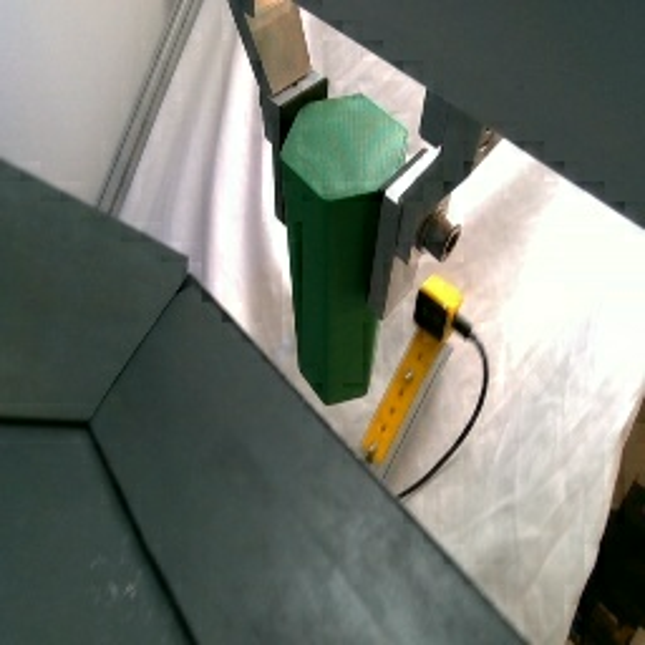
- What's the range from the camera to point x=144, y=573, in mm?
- 362 millimetres.
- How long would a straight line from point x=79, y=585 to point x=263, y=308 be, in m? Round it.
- 0.38 metres.
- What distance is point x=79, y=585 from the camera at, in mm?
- 316 millimetres.
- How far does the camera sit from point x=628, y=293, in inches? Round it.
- 15 inches.
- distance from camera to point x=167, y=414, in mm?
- 461 millimetres.
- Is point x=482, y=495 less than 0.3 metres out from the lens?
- No.
